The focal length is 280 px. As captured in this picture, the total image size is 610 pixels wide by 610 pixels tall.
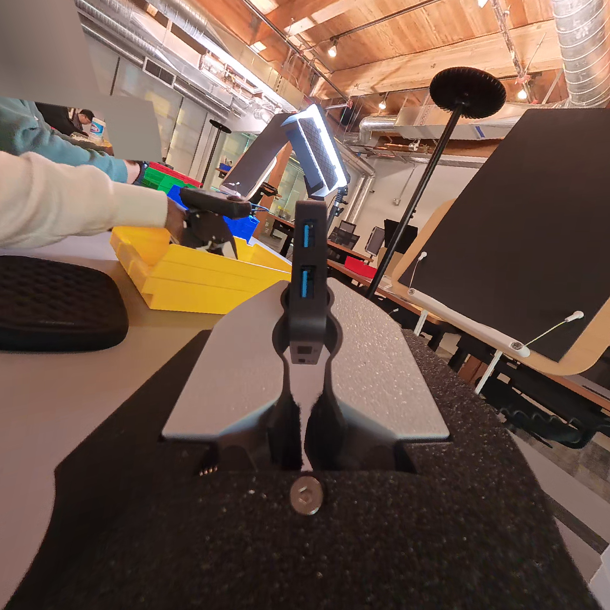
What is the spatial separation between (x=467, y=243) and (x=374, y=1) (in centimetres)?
423.1

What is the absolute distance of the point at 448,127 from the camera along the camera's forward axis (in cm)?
157.6

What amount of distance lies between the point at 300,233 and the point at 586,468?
3.663 metres

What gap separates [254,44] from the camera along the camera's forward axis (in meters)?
4.341

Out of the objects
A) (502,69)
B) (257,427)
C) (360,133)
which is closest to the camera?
(257,427)

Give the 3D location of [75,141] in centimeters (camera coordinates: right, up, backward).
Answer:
(-72.3, 51.4, -89.7)

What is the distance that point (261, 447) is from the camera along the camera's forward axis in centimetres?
7.4

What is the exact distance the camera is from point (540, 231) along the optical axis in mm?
454

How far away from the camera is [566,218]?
1.441ft

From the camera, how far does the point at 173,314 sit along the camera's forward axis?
41.3 centimetres

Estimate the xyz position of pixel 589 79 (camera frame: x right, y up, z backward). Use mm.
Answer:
(2082, 1644, -1991)

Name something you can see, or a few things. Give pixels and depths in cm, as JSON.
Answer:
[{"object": "grey table", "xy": [48, 419], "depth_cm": 20.2}, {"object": "black pole stand", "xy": [410, 211], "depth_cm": 168.2}, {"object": "yellow bin", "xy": [201, 281], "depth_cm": 41.3}, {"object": "tilted black board", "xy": [542, 226], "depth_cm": 45.5}, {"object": "black switch", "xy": [308, 255], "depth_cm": 10.6}]

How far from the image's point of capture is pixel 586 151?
1.512 ft

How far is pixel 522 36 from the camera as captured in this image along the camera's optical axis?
8.598ft

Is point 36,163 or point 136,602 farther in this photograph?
point 36,163

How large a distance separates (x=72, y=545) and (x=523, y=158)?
0.727 meters

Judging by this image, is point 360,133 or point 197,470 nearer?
point 197,470

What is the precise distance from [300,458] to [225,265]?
0.283 metres
